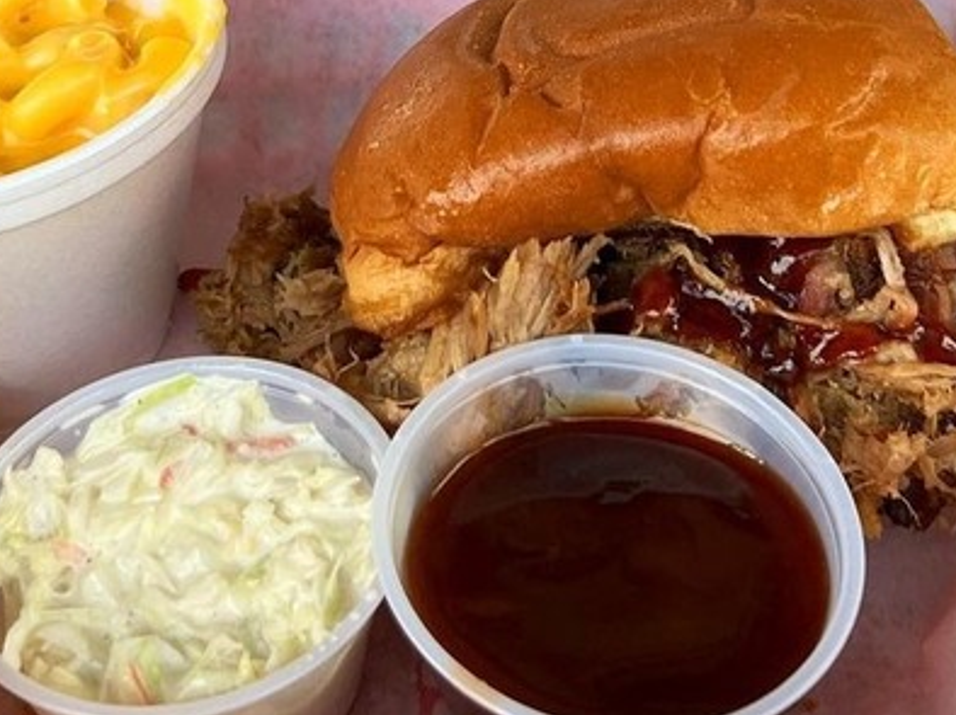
What's the z-distance of the pulled pork sandwich from the camera?
about 328 mm
How far off is the cup of barbecue sauce @ (619, 544) from whoever took this picture?
about 317 mm
Tell me how far into the scene the point at (731, 459) sits, measured from the camera.
about 331 mm
I'm wondering how far the point at (265, 597) is from the toasted top bun @ (663, 115).
about 84 mm
What's the camera's distance to the toasted top bun @ (663, 115)?
about 322 mm
What's the distance to the plastic sauce cup @ (612, 393) from the camera position?
about 340 mm
Estimate the camera's range to the pulled pork @ (738, 301).
about 337 mm
